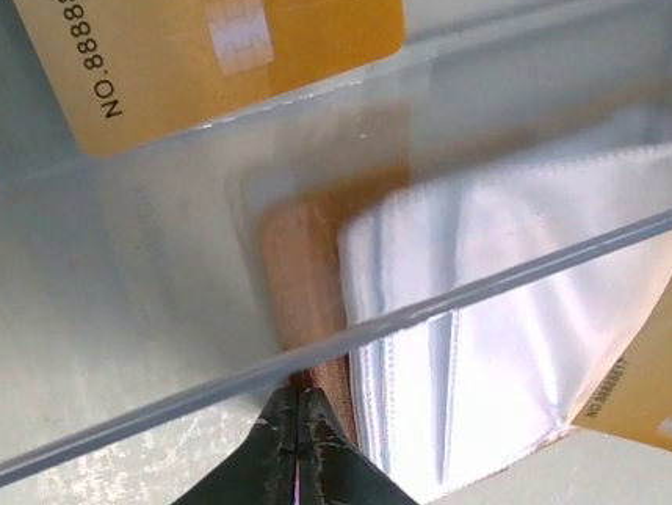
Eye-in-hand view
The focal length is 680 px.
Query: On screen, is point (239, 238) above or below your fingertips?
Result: Above.
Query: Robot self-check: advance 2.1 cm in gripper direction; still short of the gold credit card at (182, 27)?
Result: No.
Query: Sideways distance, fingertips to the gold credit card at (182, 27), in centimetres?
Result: Left: 1.6 cm.
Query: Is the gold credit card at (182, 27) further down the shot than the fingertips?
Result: No.
